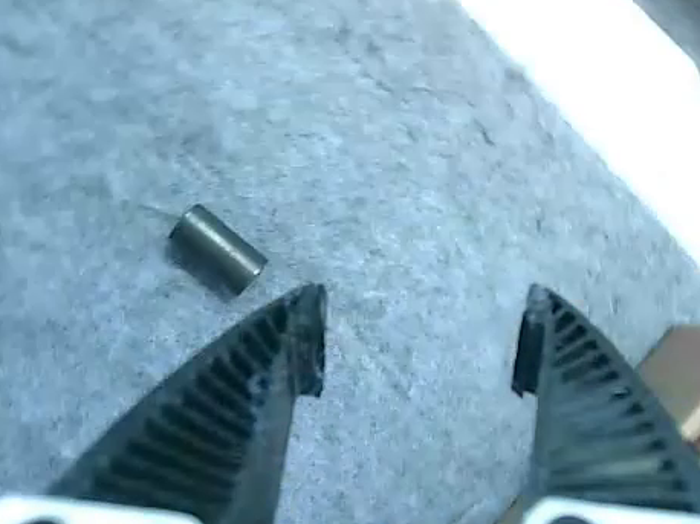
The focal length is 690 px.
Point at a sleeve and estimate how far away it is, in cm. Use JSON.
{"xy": [219, 248], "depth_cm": 25.4}
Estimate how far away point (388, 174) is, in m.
0.286
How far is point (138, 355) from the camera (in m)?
0.257
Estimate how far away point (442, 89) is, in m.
0.297
